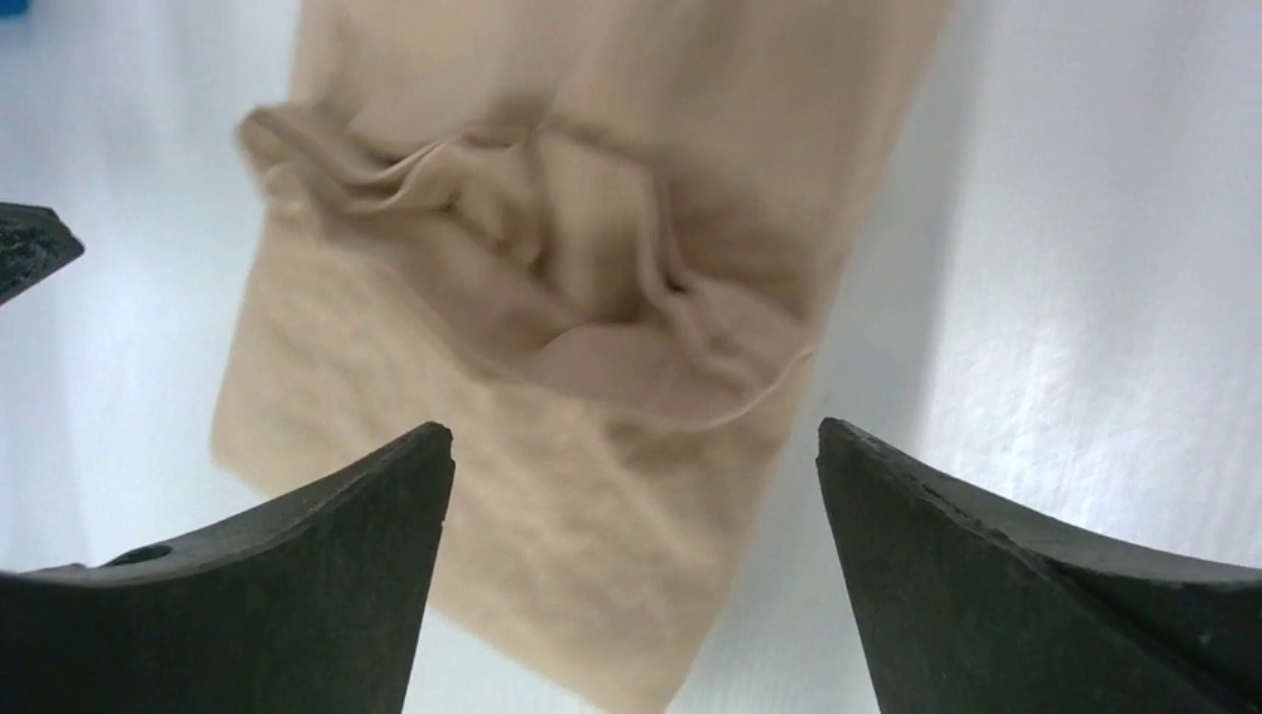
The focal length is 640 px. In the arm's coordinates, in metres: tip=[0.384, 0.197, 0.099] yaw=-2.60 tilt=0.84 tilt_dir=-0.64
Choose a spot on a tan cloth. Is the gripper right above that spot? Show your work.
Tan cloth: at (567, 174)
Where the gripper would land: (699, 396)
Gap right in the image: about -0.053 m
Gap up in the image: about 0.071 m
Image right, in the arm's axes = (cos(yaw), sin(yaw)) = (cos(-2.60), sin(-2.60)) = (-0.857, -0.516)
Image up, in the arm's axes = (-sin(yaw), cos(yaw)) = (0.516, -0.857)
Move = gap right * image right + gap up * image up = -0.053 * (-0.857, -0.516) + 0.071 * (0.516, -0.857) = (0.082, -0.033) m
Goal = tip + move = (0.384, 0.197) + (0.082, -0.033) = (0.466, 0.164) m
Length of the move = sqrt(0.082^2 + (-0.033)^2) = 0.088 m
Lined up (within 0.02 m)? 0.088 >= 0.02, so no
